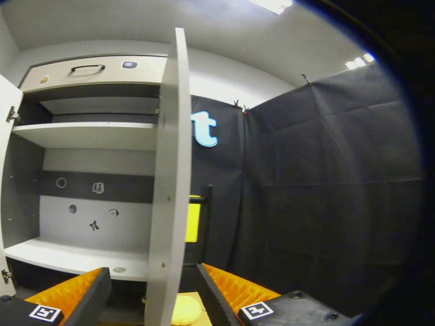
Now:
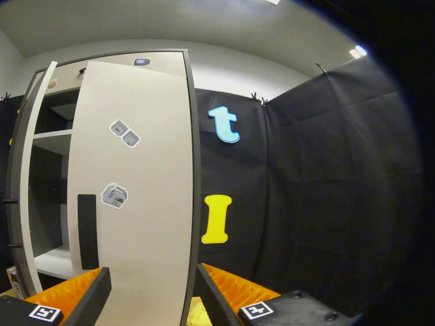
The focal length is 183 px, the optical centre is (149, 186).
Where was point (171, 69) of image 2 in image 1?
[157, 73]
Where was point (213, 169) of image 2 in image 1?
hidden
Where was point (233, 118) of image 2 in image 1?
[212, 123]
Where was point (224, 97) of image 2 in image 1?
[206, 102]
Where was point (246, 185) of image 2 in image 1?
[220, 188]
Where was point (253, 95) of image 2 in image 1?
[236, 103]
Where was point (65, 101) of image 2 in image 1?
[54, 97]
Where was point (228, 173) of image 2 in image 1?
[204, 176]
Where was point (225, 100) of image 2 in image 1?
[207, 105]
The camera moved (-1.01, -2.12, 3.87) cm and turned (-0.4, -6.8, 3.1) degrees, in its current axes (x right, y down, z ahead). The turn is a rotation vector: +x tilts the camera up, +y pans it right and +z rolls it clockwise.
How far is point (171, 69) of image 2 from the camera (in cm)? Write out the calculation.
Match in image 1: (157, 73)
Lens distortion: too large to triangulate
Depth ≈ 42.0 cm
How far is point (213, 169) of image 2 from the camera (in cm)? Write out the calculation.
Match in image 1: hidden, so can't triangulate
Depth ≈ 113.6 cm
